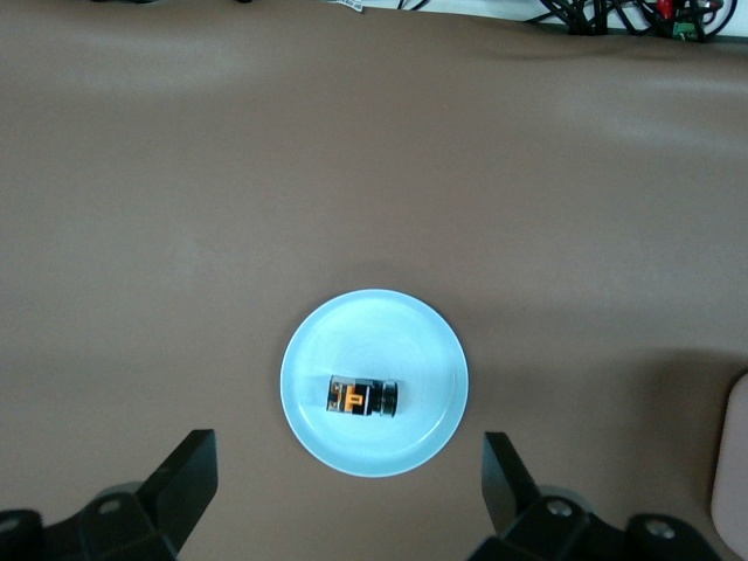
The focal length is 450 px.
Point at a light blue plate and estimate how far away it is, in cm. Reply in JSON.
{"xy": [369, 333], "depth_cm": 46.2}
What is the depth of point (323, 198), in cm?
46.8
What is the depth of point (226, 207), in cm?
46.6
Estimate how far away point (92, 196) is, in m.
0.463
